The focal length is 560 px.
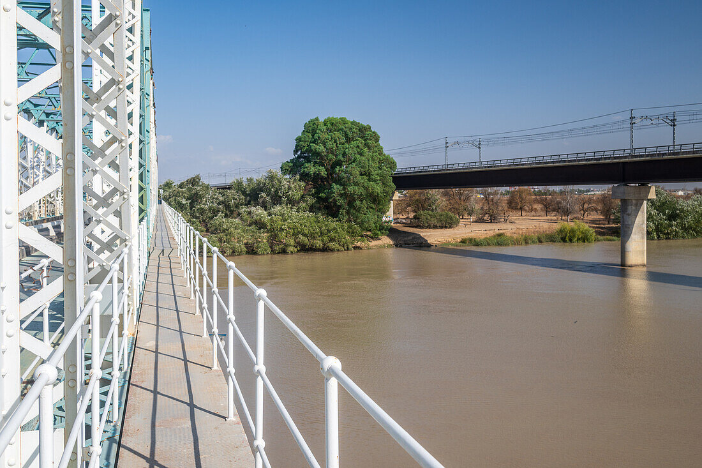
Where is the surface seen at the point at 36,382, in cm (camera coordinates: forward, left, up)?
(143, 80, -38)

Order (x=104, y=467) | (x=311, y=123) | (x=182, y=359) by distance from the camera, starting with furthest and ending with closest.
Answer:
(x=311, y=123) → (x=182, y=359) → (x=104, y=467)

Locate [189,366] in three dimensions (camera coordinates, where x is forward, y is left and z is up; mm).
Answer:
(5418, 1555, -1274)

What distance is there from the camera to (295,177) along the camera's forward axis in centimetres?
3547

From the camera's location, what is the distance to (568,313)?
1652 centimetres

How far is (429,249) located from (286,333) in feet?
78.8

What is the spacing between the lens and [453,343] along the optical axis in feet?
42.3

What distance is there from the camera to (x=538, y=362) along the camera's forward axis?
1148cm

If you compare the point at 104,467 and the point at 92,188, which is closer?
the point at 104,467

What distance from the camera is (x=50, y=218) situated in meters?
27.7

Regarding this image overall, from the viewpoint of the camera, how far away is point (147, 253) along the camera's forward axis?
45.6 feet

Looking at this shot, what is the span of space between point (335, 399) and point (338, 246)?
32.0 m

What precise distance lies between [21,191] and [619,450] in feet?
89.9

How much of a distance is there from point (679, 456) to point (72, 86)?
8.41 meters

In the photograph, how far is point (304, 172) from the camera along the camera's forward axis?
35.8m

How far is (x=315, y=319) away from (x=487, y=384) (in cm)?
632

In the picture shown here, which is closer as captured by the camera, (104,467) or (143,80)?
(104,467)

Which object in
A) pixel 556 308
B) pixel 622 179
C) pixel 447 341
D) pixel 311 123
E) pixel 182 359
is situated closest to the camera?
pixel 182 359

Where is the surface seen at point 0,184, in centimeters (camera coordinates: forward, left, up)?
(236, 147, 21)

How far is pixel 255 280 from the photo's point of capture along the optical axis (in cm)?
2233

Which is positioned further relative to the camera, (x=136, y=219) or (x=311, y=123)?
(x=311, y=123)

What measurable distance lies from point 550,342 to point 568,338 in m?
0.72

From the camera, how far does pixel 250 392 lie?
9.24m
